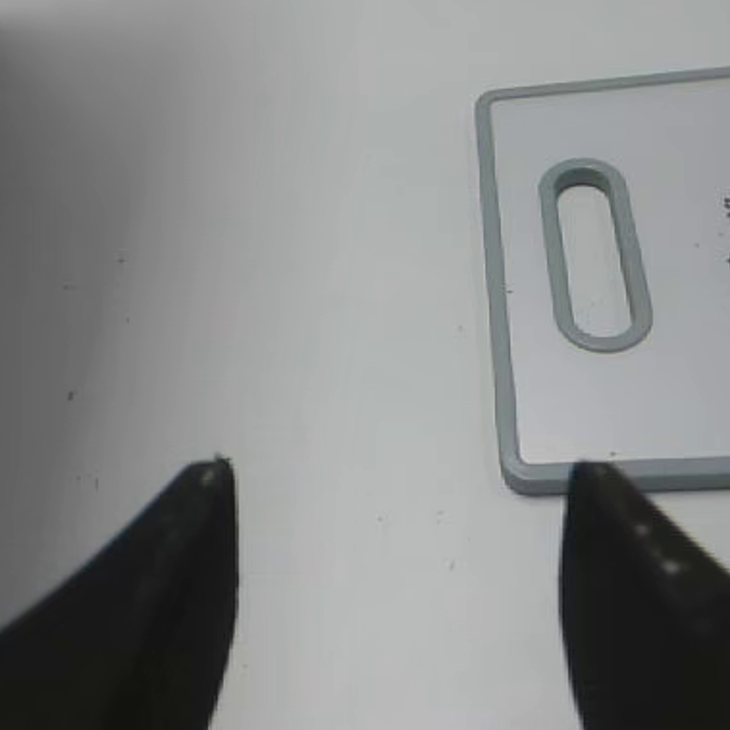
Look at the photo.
Input: Is the gripper going to be short of the cutting board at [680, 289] even after moving 14 in in the direction it points?
Output: no
Input: What's the sideways correction so the jaws line up with the cutting board (inches)? Roughly is fine.
Output: right by 5
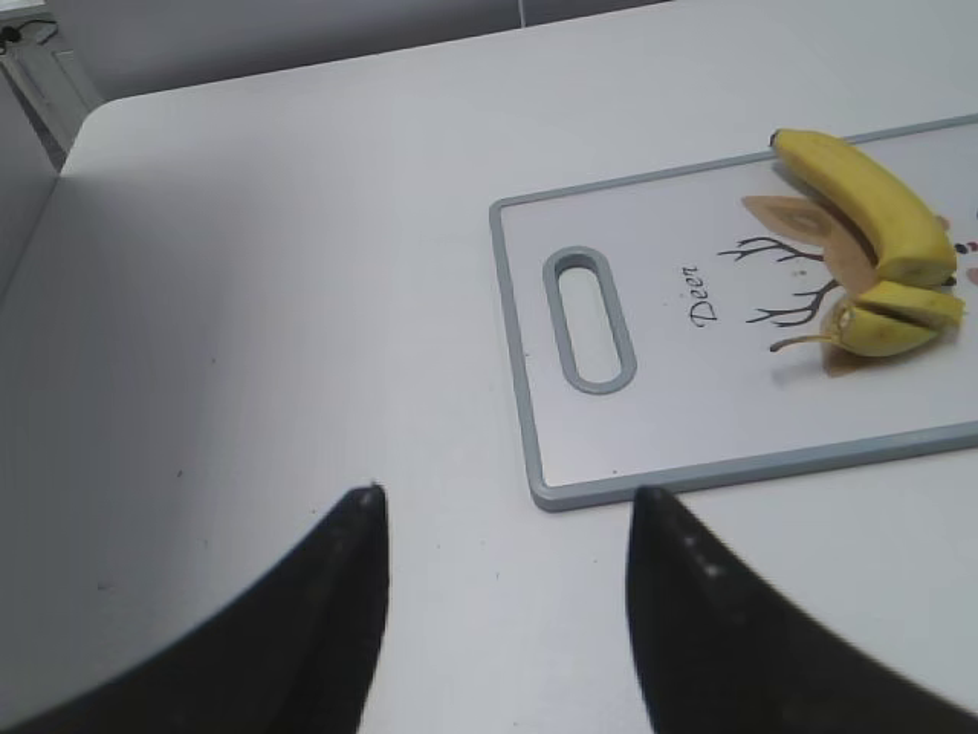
Input: Is the gripper going to be short of the cutting board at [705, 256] even after moving 20 in in the direction it points?
Output: no
Input: What's the sideways correction so the jaws line up with the cutting board (inches)? Roughly is fine.
Output: right by 5
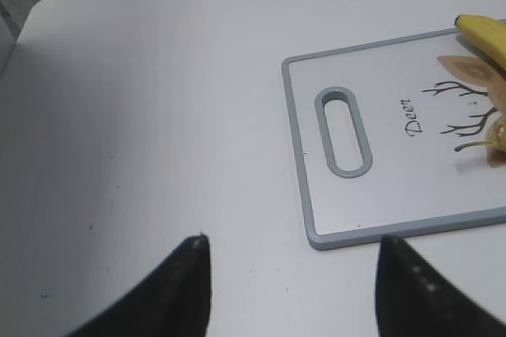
Input: Is the gripper going to be short of the cutting board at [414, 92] even after moving 30 in in the direction it points?
Output: no
Input: What's the sideways correction so the jaws line up with the cutting board (inches)? Roughly is fine.
Output: right by 5
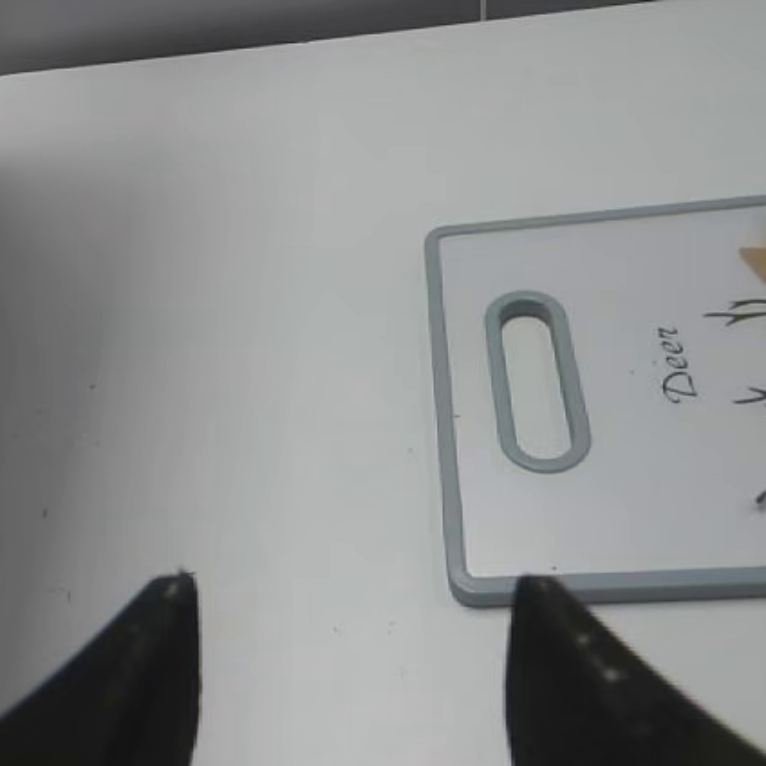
Input: Is the gripper going to be short of the cutting board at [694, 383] even after moving 7 in in the direction it points?
Output: yes
Input: What's the sideways correction so the jaws line up with the cutting board (inches)? Roughly is fine.
Output: right by 6
